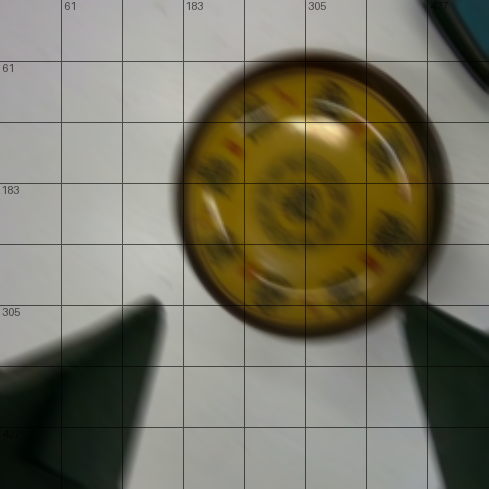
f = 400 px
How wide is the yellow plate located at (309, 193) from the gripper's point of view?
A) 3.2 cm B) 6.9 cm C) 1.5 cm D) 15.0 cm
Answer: D
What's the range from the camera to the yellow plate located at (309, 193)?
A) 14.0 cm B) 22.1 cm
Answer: B
